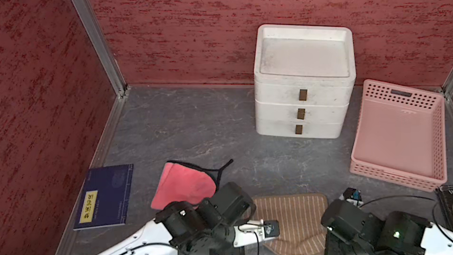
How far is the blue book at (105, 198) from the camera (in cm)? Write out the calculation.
Edge pixels: (81, 194), (129, 201)
Real size: about 13.4 cm
Size in the image = sqrt((129 - 81)^2 + (201 - 194)^2) = 49 px
Focal length: about 340 px
Distance from the camera = focal length * real size / size in the image = 340 * 13.4 / 49 = 93.0 cm
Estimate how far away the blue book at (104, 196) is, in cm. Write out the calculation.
Edge pixels: (100, 227), (108, 166)
Real size: about 17.7 cm
Size in the image = sqrt((108 - 100)^2 + (227 - 166)^2) = 62 px
Distance from the camera = focal length * real size / size in the image = 340 * 17.7 / 62 = 97.1 cm
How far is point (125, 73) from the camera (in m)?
1.235
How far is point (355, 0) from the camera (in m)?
1.002
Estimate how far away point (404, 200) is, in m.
0.964
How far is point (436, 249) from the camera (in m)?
0.506
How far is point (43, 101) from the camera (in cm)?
85.2
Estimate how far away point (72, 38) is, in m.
0.979
